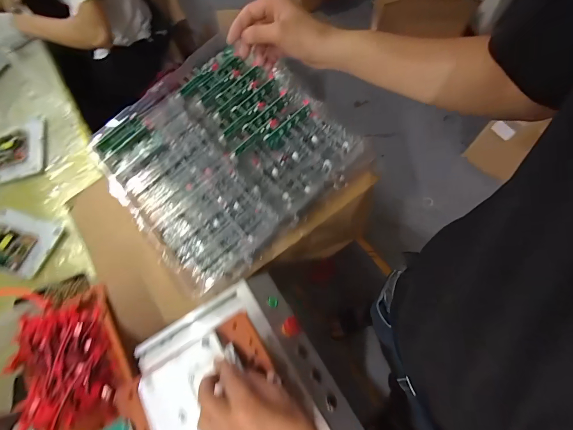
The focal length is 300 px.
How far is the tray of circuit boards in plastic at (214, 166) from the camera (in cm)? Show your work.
Edges: (141, 232), (311, 94)
Actual size ≈ 40.0 cm
Size in the image = √((311 − 141)² + (232 − 94)²) = 219 px
Depth = focal length × actual size / size in the image = 300 × 40.0 / 219 = 54.8 cm
